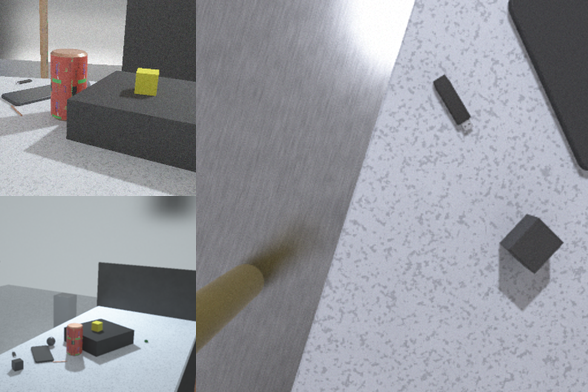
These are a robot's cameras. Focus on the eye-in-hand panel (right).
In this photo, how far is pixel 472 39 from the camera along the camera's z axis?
0.379 metres

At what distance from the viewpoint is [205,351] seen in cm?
127.1

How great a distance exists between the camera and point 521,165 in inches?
15.13

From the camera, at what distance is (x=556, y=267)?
389mm

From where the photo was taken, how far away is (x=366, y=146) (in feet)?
4.081

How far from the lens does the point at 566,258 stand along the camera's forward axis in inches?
15.29

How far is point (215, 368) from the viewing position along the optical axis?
127.3 centimetres

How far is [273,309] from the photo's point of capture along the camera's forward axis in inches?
49.82

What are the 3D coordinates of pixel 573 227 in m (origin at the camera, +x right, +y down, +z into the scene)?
(0.150, 0.026, 0.387)

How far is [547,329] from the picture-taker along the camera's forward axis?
0.392m

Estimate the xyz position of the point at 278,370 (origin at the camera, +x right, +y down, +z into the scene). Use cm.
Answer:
(-28.9, 45.0, 127.4)

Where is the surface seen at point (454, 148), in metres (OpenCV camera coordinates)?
(0.050, -0.038, 0.383)
